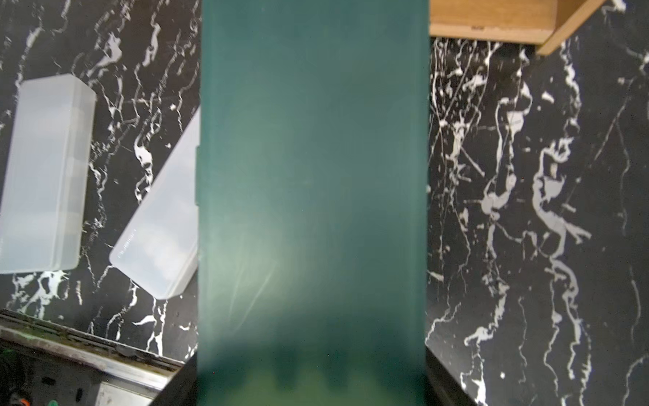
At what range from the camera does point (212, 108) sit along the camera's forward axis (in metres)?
0.064

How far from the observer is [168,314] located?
0.735 ft

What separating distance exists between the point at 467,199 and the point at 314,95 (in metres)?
0.210

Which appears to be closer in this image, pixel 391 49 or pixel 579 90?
pixel 391 49

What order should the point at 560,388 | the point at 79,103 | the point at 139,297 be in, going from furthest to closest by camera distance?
the point at 79,103 > the point at 139,297 > the point at 560,388

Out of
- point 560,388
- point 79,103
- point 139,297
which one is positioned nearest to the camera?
point 560,388

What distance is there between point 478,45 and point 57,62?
497 millimetres

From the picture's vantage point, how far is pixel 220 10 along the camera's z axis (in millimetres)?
65

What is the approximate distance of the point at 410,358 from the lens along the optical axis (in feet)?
0.217

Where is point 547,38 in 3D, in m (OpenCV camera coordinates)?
(0.199, -0.137, 0.240)

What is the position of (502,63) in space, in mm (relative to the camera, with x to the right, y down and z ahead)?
(171, -126, 254)

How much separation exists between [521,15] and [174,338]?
1.392 ft

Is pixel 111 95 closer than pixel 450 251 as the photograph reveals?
No

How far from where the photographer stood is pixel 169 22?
0.295 m

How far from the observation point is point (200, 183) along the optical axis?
6.3 cm

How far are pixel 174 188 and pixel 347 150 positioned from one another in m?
0.219

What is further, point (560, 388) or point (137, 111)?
point (137, 111)

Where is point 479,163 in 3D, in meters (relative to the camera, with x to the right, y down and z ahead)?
(0.141, -0.033, 0.236)

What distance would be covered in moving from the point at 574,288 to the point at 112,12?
0.567 m

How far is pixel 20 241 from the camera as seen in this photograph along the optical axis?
221mm

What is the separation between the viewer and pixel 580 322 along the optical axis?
206 millimetres

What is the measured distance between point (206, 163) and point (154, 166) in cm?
25.1

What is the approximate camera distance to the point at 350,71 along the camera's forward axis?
0.221 feet
